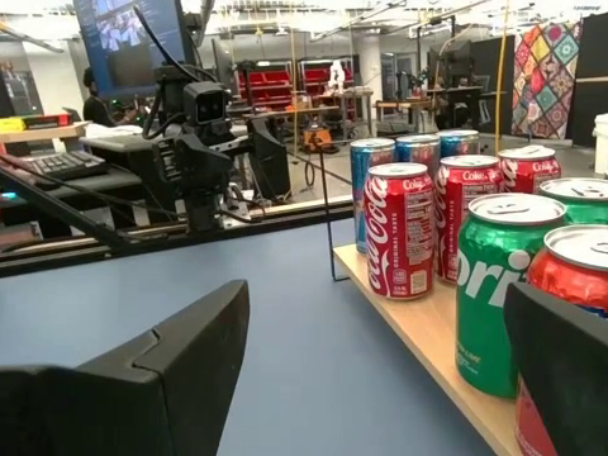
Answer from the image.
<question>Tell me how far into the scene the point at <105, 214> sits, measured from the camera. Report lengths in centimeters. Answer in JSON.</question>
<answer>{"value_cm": 111}</answer>
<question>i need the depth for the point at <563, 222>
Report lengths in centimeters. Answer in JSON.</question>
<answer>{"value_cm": 21}</answer>
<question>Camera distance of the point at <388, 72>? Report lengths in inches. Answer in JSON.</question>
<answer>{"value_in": 184}</answer>
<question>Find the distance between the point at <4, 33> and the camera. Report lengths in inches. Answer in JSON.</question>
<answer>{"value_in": 162}</answer>
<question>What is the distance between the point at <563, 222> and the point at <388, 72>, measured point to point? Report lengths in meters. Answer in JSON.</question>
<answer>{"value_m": 4.88}</answer>
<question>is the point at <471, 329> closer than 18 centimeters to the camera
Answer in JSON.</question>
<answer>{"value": false}</answer>
